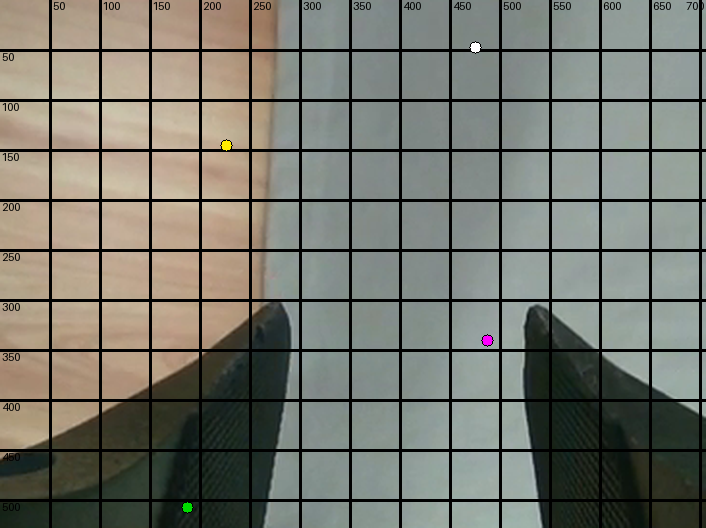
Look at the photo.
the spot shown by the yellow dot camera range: 0.291 metres
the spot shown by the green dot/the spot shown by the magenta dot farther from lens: the spot shown by the magenta dot
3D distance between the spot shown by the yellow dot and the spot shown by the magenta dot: 0.144 metres
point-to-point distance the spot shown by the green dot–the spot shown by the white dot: 0.242 metres
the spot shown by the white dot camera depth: 0.289 metres
